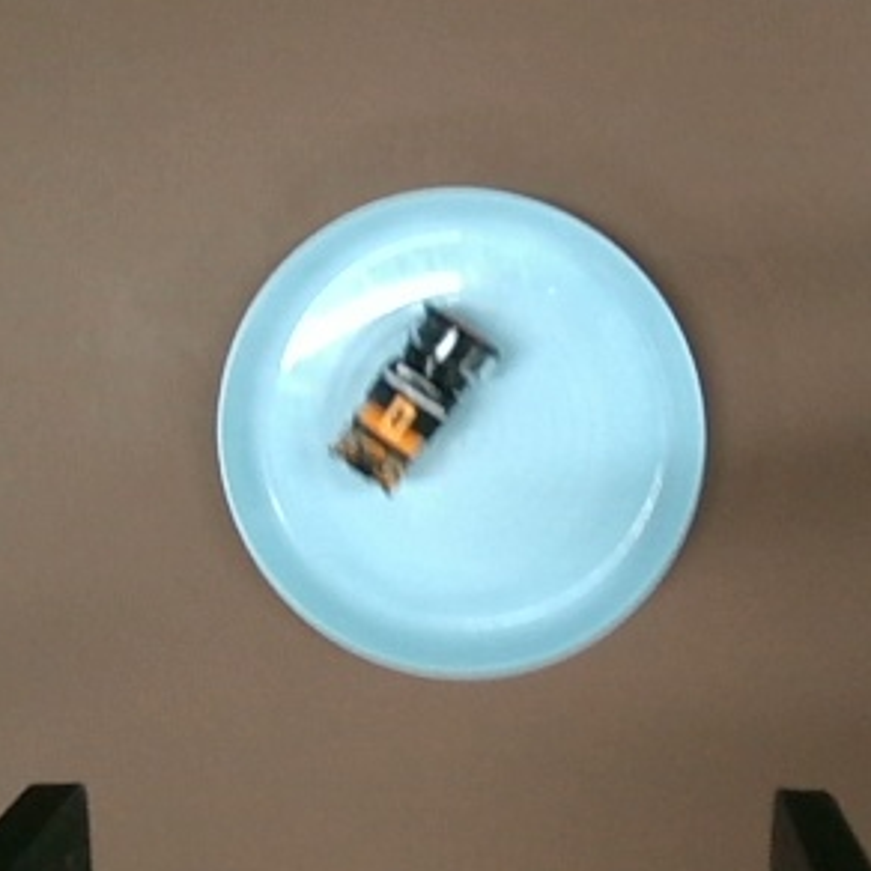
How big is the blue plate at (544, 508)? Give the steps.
Physical size ≈ 18.7 cm
Opposite edges: (460, 189), (460, 675)
Size in the image = 675 − 189 = 486 px
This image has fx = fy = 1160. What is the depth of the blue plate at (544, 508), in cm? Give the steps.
Depth = focal length × physical size / size in the image = 1160 × 18.7 / 486 = 44.6 cm
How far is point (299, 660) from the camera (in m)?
0.47
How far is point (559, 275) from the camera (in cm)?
44.1
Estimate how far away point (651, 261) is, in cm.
44.6
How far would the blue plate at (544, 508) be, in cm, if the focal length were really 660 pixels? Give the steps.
Depth = focal length × physical size / size in the image = 660 × 18.7 / 486 = 25.4 cm
